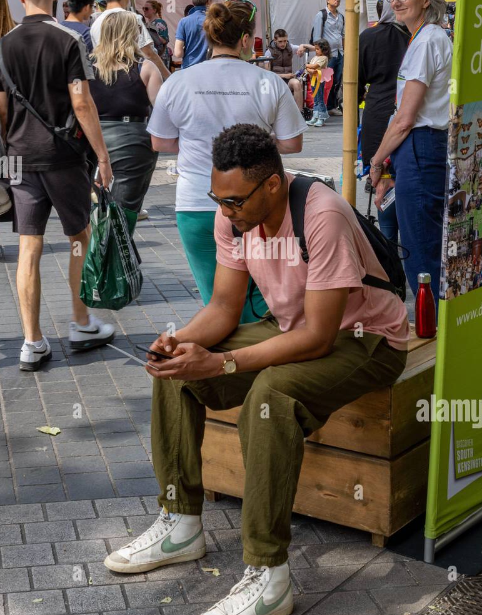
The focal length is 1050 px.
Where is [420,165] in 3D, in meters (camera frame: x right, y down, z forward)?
(0.94, -0.74, 5.48)

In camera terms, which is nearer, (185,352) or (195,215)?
(185,352)

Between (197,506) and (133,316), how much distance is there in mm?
3319

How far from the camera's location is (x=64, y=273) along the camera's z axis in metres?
8.16

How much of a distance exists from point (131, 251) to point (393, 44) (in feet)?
7.17

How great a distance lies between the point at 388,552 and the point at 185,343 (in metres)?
1.09

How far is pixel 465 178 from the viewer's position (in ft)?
11.0

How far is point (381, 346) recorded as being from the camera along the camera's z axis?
12.0ft

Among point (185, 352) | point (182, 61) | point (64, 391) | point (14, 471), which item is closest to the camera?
point (185, 352)

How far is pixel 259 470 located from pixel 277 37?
674 inches

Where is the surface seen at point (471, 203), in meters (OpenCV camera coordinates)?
(0.76, -0.34, 3.43)

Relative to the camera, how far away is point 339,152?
15.0 metres

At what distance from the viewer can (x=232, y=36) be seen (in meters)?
4.81

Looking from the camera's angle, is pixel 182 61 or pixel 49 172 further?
pixel 182 61

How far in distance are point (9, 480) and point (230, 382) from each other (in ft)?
4.26

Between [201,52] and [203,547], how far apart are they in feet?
34.3

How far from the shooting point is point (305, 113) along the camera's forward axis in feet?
63.7

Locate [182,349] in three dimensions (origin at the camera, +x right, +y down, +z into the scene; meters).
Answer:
(-0.19, 0.14, 3.43)

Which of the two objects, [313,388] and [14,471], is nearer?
[313,388]

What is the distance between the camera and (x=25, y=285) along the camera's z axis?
584cm

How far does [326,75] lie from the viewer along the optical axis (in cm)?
1875

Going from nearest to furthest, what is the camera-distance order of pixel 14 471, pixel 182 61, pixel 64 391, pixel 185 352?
pixel 185 352
pixel 14 471
pixel 64 391
pixel 182 61

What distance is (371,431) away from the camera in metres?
3.71
